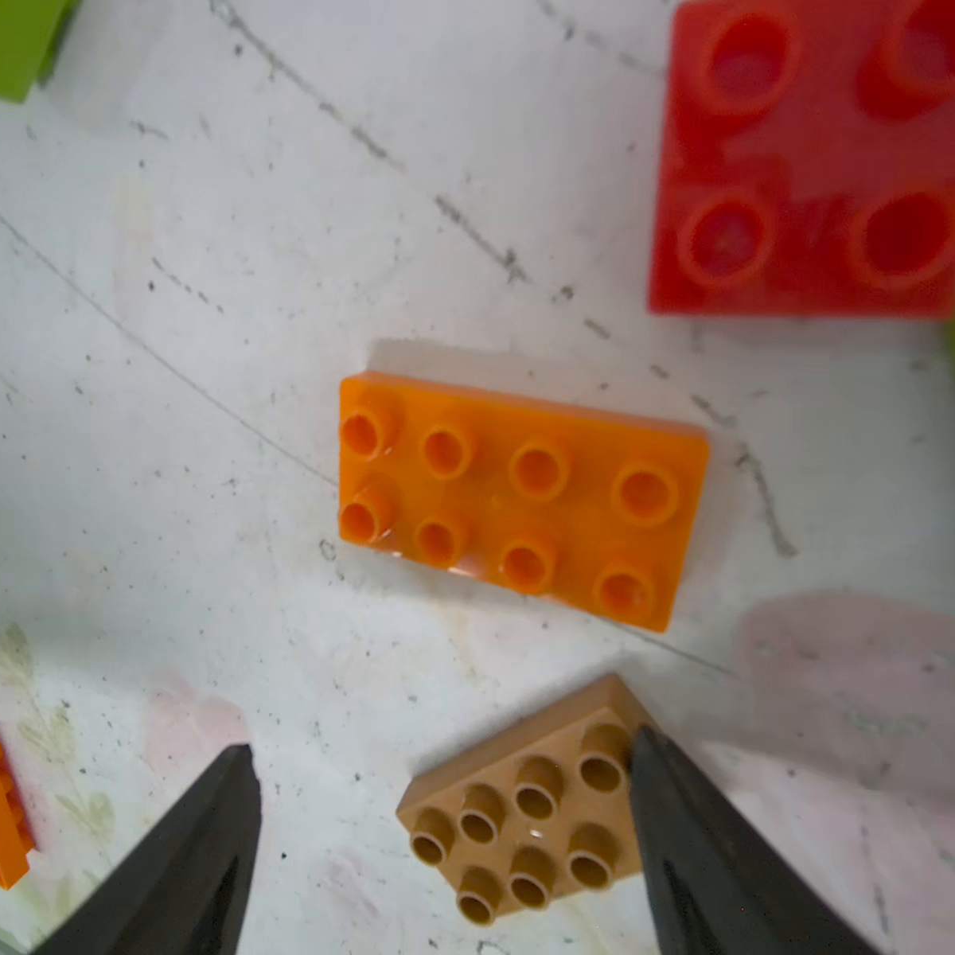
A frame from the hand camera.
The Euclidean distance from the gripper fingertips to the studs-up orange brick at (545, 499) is 5.0 cm.
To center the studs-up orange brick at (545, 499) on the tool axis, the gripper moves 1.6 cm right and 4.5 cm up.
